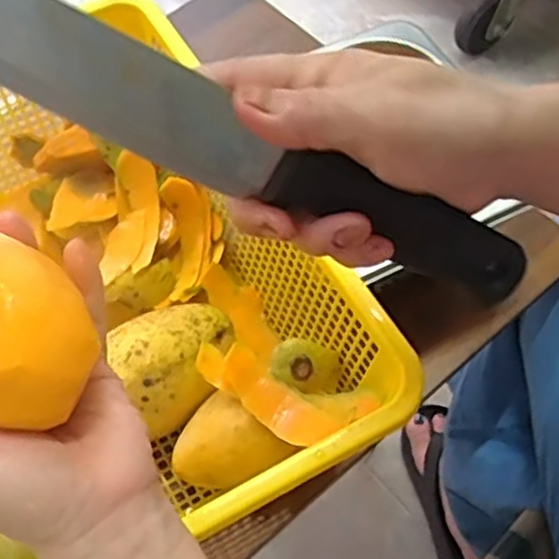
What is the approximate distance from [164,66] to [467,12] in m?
1.12

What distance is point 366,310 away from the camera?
0.36 metres

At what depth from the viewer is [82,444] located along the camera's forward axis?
0.25 m

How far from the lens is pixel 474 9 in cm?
123.7

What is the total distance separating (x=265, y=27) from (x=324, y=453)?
445 millimetres

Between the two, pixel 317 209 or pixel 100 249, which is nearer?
pixel 317 209

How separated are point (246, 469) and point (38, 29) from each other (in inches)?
9.43

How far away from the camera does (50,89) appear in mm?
249

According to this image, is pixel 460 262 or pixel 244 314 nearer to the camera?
pixel 460 262

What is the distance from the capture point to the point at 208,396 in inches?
15.67

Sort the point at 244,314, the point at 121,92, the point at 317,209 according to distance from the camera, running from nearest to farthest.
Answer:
the point at 121,92 < the point at 317,209 < the point at 244,314

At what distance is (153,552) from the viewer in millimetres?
244

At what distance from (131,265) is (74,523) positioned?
0.25 metres

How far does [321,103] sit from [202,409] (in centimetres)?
20.8

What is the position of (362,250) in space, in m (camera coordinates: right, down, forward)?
(0.032, -0.010, 0.276)

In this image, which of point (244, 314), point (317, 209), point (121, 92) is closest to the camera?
point (121, 92)

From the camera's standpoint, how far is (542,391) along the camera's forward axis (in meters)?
0.54

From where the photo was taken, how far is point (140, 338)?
39.4 cm

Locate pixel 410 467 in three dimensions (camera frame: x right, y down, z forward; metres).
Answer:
(0.166, 0.242, 0.870)

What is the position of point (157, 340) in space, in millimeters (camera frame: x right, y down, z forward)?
(-71, 36, 395)

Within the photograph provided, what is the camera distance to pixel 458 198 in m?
0.28

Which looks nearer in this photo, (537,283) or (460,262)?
(460,262)

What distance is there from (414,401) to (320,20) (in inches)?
45.57
